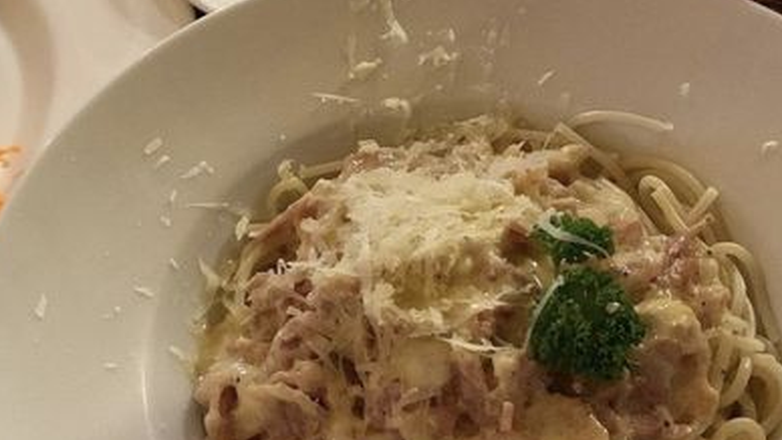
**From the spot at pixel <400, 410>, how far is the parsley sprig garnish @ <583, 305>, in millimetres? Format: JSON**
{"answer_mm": 53}

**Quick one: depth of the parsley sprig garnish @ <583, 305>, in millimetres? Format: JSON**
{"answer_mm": 467}

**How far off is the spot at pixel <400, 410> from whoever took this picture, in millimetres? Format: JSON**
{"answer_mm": 485}

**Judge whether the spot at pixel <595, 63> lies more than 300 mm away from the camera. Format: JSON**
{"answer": true}

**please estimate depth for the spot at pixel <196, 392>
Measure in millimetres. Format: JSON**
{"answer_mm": 509}

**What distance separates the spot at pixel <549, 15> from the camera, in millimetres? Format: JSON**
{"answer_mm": 527}

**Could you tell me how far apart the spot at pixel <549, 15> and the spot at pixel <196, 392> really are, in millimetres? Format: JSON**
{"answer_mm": 139}

